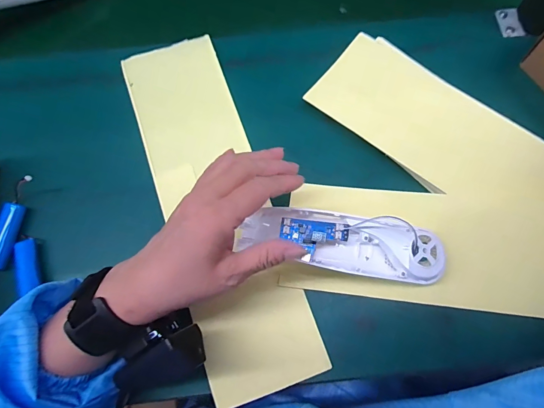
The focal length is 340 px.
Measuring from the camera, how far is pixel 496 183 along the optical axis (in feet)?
1.111

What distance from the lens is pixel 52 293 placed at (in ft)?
0.880

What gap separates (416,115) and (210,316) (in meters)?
0.296

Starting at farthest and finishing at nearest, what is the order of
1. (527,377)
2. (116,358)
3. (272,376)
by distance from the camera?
1. (272,376)
2. (116,358)
3. (527,377)

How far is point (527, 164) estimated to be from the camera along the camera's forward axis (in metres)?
0.330

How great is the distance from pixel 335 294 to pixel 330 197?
0.332 feet

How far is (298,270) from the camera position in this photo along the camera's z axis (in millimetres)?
336

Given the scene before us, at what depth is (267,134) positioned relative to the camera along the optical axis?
37.8 cm

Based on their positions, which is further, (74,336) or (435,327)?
(435,327)

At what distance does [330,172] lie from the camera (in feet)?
1.211

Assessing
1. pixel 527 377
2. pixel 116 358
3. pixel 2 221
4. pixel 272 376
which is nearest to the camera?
pixel 527 377

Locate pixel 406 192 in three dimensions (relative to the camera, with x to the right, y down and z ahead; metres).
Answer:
(0.139, -0.011, 0.346)

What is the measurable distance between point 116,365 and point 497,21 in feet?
1.785

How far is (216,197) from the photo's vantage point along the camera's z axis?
0.235 m

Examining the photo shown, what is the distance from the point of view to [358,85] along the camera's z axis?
1.235 ft

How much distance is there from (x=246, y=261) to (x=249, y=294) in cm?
10.0

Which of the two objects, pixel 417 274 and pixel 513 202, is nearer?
pixel 417 274

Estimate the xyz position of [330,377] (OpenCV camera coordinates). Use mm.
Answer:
(53, 156, 298)

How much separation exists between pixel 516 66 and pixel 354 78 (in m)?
0.195

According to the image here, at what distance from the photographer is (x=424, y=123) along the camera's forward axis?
360 mm

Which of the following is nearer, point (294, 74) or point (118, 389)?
point (118, 389)

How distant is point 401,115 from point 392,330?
0.224 meters

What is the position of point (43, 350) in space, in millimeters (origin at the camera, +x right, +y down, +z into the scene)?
(-155, 100, 239)
